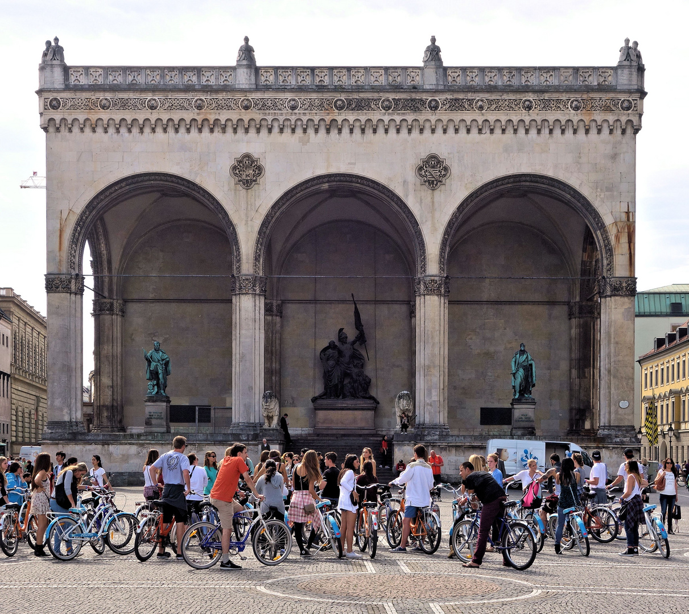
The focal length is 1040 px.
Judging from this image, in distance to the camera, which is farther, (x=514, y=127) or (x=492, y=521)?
(x=514, y=127)

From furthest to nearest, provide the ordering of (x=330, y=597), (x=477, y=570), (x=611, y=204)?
(x=611, y=204), (x=477, y=570), (x=330, y=597)

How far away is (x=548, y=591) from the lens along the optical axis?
12.8 meters

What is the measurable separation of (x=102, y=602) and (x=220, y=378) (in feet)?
97.4

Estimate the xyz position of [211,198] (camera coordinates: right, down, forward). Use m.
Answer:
(-4.47, -3.66, 35.06)

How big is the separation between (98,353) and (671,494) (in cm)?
2622

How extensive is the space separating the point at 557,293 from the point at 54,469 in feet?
84.8

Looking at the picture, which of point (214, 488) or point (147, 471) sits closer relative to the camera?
point (214, 488)

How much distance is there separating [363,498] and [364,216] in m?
24.4

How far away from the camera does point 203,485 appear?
55.7 ft

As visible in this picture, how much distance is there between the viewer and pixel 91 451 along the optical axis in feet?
111

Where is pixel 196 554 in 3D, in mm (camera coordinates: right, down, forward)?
(-2229, 3719, 15602)

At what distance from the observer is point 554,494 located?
17.6m

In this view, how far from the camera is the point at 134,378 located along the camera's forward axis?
135 ft

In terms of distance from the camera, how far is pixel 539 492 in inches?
707

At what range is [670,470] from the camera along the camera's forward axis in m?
20.4

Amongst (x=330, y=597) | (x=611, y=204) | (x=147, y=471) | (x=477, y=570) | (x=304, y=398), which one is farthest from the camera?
(x=304, y=398)

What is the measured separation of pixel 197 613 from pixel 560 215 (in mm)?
30932

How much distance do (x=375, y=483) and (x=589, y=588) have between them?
542 centimetres

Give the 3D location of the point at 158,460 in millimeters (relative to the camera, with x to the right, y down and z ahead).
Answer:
(-2790, 2299, 15586)

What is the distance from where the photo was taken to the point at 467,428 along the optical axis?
41.0 metres

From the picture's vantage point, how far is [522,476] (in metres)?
18.9

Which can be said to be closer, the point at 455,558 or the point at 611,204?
the point at 455,558
